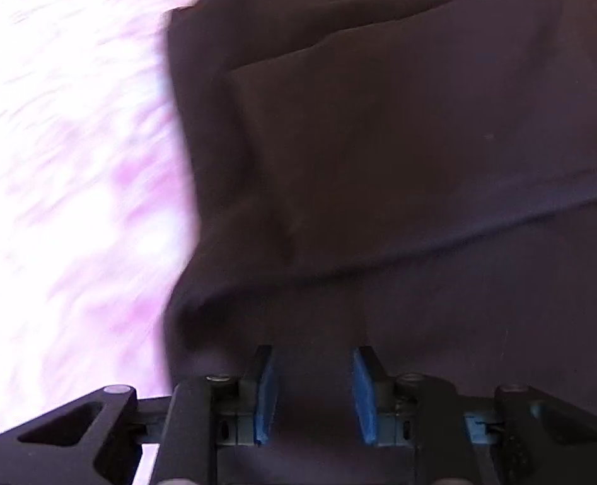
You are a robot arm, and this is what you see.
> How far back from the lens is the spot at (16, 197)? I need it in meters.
0.254 m from the camera.
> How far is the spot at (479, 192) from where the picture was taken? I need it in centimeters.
Maybe 18.8 cm.
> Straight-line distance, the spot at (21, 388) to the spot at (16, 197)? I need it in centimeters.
Straight line: 12.1 cm.
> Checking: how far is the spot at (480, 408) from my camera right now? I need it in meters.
Depth: 0.087 m.
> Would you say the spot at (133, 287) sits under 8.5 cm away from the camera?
No.
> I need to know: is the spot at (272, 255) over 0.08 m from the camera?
Yes.
